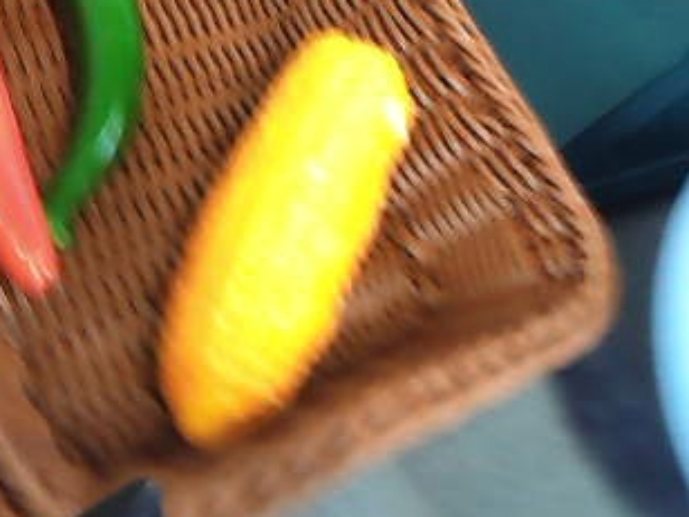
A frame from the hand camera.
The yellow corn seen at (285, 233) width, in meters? About 0.047 m.
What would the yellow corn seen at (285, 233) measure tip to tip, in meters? About 0.134 m.
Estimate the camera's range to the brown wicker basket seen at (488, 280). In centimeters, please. About 33.7 cm.
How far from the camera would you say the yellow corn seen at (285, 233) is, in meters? About 0.288 m.
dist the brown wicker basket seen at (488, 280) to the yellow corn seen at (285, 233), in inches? About 3.1 in.
